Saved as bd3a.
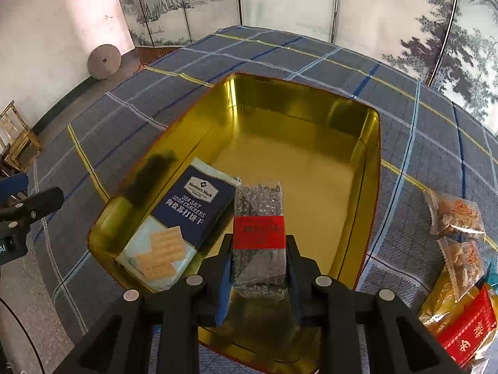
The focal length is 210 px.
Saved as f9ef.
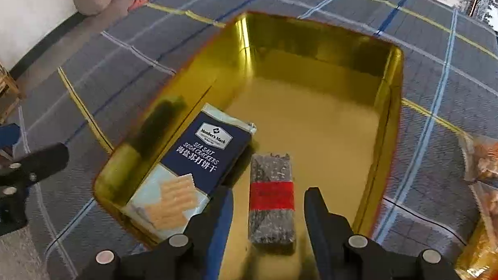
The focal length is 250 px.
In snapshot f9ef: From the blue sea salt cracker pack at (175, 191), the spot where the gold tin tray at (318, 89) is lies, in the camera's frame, 118 millimeters to the right, 84 millimeters up and 71 millimeters forward.
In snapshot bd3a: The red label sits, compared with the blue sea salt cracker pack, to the right in the photo.
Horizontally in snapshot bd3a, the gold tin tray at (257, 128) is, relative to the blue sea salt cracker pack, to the right.
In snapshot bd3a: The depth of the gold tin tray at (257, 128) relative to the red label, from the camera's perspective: farther.
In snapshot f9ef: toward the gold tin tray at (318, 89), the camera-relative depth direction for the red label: farther
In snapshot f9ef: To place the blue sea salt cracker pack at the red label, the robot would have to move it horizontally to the right in the image.
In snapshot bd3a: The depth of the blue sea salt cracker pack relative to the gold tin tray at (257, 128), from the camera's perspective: closer.
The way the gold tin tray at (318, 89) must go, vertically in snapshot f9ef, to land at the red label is down.
